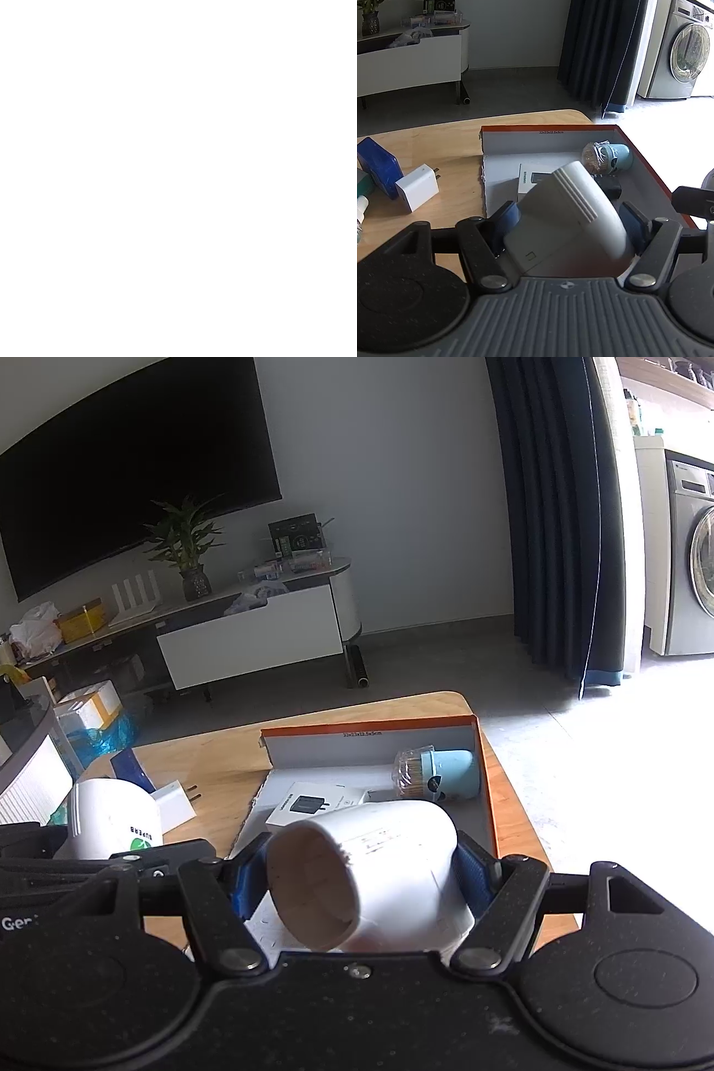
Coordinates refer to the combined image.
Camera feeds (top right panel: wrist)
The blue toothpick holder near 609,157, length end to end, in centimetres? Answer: approx. 8 cm
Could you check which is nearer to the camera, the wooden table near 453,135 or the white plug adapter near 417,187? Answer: the white plug adapter
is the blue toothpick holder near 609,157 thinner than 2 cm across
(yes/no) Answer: no
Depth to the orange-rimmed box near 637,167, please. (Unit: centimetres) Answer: approx. 37 cm
